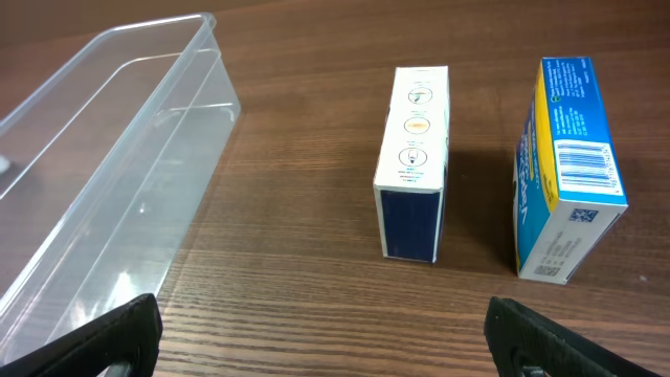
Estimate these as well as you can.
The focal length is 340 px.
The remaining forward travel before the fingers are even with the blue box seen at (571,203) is 0.06 meters.
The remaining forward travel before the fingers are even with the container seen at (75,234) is 0.08 meters.
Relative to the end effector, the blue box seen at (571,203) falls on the right.
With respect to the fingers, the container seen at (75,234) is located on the left.
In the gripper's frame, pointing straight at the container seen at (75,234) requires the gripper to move down.
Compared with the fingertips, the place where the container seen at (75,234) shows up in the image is higher.
